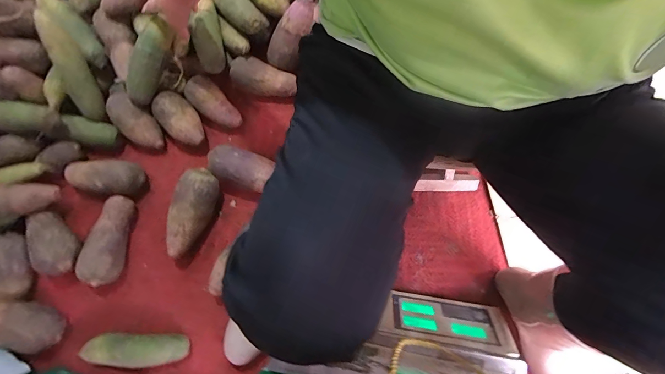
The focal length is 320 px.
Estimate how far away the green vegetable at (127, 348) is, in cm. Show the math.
Endpoints: (80, 349), (190, 351)
Real size: about 19.4 cm
Size in the image = sqrt((190 - 80)^2 + (351 - 349)^2) = 110 px
Depth = focal length * real size / size in the image = 320 * 19.4 / 110 = 56.4 cm
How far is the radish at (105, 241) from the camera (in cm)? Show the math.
Endpoints: (128, 198), (90, 286)
Real size: about 18.3 cm
Size in the image = sqrt((128 - 90)^2 + (286 - 198)^2) = 96 px
Depth = focal length * real size / size in the image = 320 * 18.3 / 96 = 61.0 cm
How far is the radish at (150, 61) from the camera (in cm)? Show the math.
Endpoints: (162, 19), (133, 102)
Real size: about 17.5 cm
Size in the image = sqrt((162 - 133)^2 + (102 - 19)^2) = 88 px
Depth = focal length * real size / size in the image = 320 * 17.5 / 88 = 63.6 cm
